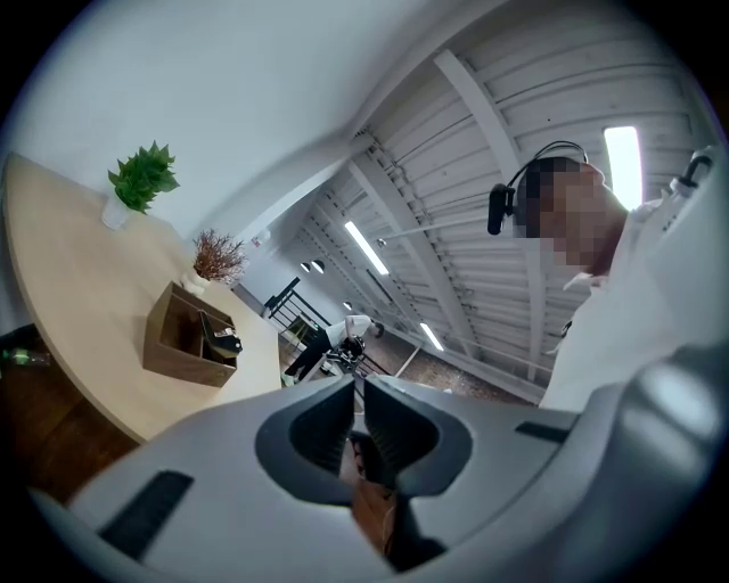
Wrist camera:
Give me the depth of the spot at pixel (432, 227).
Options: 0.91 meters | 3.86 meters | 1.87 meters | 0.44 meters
1.87 meters
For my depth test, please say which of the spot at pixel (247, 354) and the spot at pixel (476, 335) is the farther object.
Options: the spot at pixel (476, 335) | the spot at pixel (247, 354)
the spot at pixel (476, 335)
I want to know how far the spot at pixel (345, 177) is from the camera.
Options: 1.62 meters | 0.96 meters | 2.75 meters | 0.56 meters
2.75 meters
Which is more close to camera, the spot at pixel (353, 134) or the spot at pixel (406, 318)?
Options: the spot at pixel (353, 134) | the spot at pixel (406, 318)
the spot at pixel (353, 134)
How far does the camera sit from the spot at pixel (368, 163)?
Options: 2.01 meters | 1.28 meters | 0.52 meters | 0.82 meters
2.01 meters
